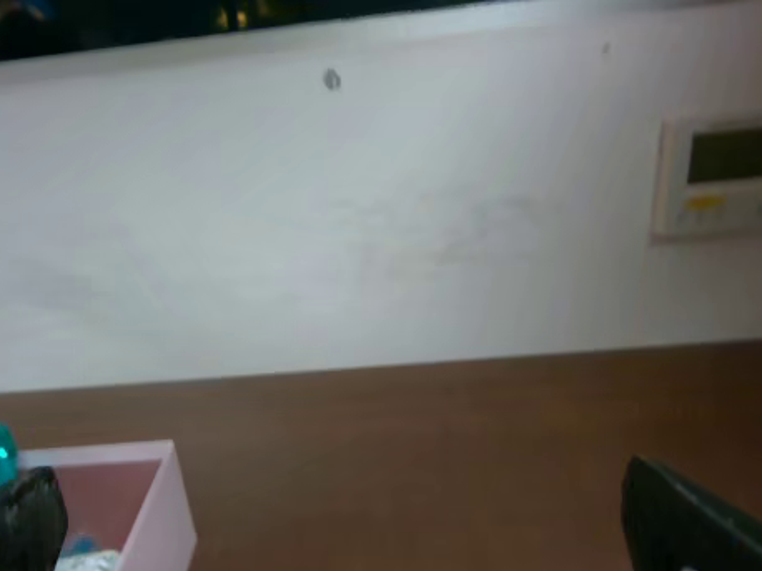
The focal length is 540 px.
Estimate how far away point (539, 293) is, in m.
0.636
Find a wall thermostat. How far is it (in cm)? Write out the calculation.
Location: (724, 155)
Endpoints: (720, 118), (730, 229)
Apparent size = sqrt((730 - 720)**2 + (229 - 118)**2) = 111 px
Real size ~ 12.1 cm
Depth = focal length * real size / apparent size = 540 * 12.1 / 111 = 58.9 cm
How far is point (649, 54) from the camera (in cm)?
54.2
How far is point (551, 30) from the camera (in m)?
0.538
